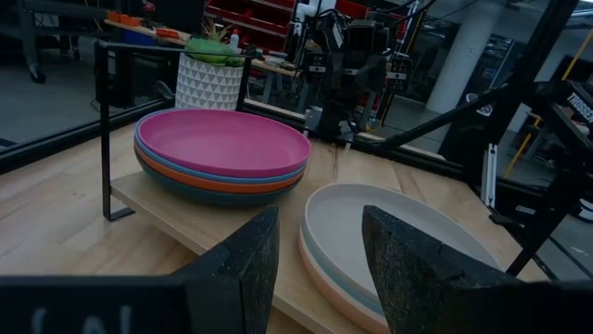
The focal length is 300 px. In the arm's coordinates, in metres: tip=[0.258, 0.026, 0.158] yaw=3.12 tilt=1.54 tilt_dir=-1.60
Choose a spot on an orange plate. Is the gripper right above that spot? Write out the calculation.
Orange plate: pixel (237, 188)
Going straight down, the gripper lands: below the image
Offset right in the image ≈ -0.049 m
Offset up in the image ≈ 0.155 m
Image right, in the arm's axes = (cos(yaw), sin(yaw)) = (cos(3.12), sin(3.12)) = (-1.000, 0.022)
Image up, in the arm's axes = (-sin(yaw), cos(yaw)) = (-0.022, -1.000)
Move = offset right · image right + offset up · image up = -0.049 · (-1.000, 0.022) + 0.155 · (-0.022, -1.000) = (0.046, -0.156) m
Goal = tip + move = (0.258, 0.026) + (0.046, -0.156) = (0.304, -0.130) m
Length of the move = √(0.046² + (-0.156)²) = 0.163 m
Lined up (within 0.02 m)? 0.163 ≥ 0.02, so no
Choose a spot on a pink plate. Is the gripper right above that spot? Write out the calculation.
Pink plate: pixel (235, 144)
Going straight down, the gripper lands: below the image
Offset right in the image ≈ -0.076 m
Offset up in the image ≈ 0.273 m
Image right, in the arm's axes = (cos(yaw), sin(yaw)) = (cos(3.12), sin(3.12)) = (-1.000, 0.022)
Image up, in the arm's axes = (-sin(yaw), cos(yaw)) = (-0.022, -1.000)
Move = offset right · image right + offset up · image up = -0.076 · (-1.000, 0.022) + 0.273 · (-0.022, -1.000) = (0.070, -0.275) m
Goal = tip + move = (0.258, 0.026) + (0.070, -0.275) = (0.328, -0.249) m
Length of the move = √(0.070² + (-0.275)²) = 0.284 m
Lined up (within 0.02 m)? 0.284 ≥ 0.02, so no
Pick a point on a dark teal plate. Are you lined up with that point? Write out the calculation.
Dark teal plate: pixel (213, 198)
Going straight down, the gripper lands: below the image
Offset right in the image ≈ -0.069 m
Offset up in the image ≈ 0.157 m
Image right, in the arm's axes = (cos(yaw), sin(yaw)) = (cos(3.12), sin(3.12)) = (-1.000, 0.022)
Image up, in the arm's axes = (-sin(yaw), cos(yaw)) = (-0.022, -1.000)
Move = offset right · image right + offset up · image up = -0.069 · (-1.000, 0.022) + 0.157 · (-0.022, -1.000) = (0.066, -0.159) m
Goal = tip + move = (0.258, 0.026) + (0.066, -0.159) = (0.324, -0.133) m
Length of the move = √(0.066² + (-0.159)²) = 0.172 m
Lined up (within 0.02 m)? 0.172 ≥ 0.02, so no
